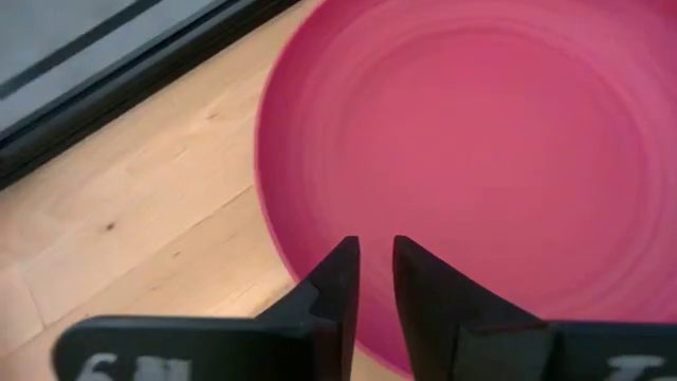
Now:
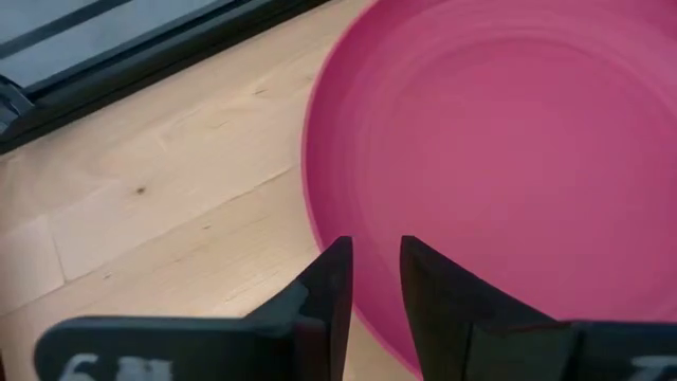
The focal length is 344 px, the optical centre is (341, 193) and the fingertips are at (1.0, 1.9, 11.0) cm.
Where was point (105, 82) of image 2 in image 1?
[70, 120]
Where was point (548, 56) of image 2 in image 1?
[489, 44]
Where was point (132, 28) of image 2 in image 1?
[99, 62]
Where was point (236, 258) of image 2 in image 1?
[208, 280]
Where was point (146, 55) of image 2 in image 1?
[110, 88]
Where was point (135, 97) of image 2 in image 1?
[97, 135]
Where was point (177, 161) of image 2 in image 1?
[142, 193]
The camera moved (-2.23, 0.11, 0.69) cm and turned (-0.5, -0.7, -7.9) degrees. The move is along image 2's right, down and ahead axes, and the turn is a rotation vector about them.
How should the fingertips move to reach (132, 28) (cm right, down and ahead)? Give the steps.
Same point in image 1: (99, 62)
Lens distortion: small
Without the rotation = (99, 62) rotated by (0.5, 0.7, 7.9) degrees = (125, 28)
Shift in x = 125 - 132 = -7 px, too small to triangulate
Depth by eye ≈ 23.2 cm
Right of the camera ≈ -14.3 cm
Down from the camera ≈ -11.3 cm
From the fingertips = (right, down, depth) - fingertips = (-14.3, -11.3, 23.2) - (1.0, 1.9, 11.0) = (-15.3, -13.2, 12.2) cm
Between the fingers? no
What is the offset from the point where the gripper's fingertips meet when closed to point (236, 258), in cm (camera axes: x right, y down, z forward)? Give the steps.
Same point in image 1: (208, 280)
Lens distortion: small
Without the rotation = (208, 280) rotated by (0.5, 0.7, 7.9) degrees = (203, 258)
Shift in x = 203 - 236 = -33 px
Pixels from centre = 203 - 341 = -138 px
Depth = (focal length * move right - pixels from centre * move ahead) / shift = (344 * (-2.23) - (-138) * 0.69) / (-33) = (-767.12 - (-95.22)) / (-33) = -671.9 / (-33) = 20.4 cm
Right of the camera = (x - centre x) * depth / focal length = (236 - 341) * 20.4 / 344 = -6.2 cm
Down from the camera = (y - centre y) * depth / focal length = (258 - 193) * 20.4 / 344 = 3.9 cm
From the fingertips = (right, down, depth) - fingertips = (-6.2, 3.9, 20.4) - (1.0, 1.9, 11.0) = (-7.2, 2.0, 9.4) cm
Between the fingers? no
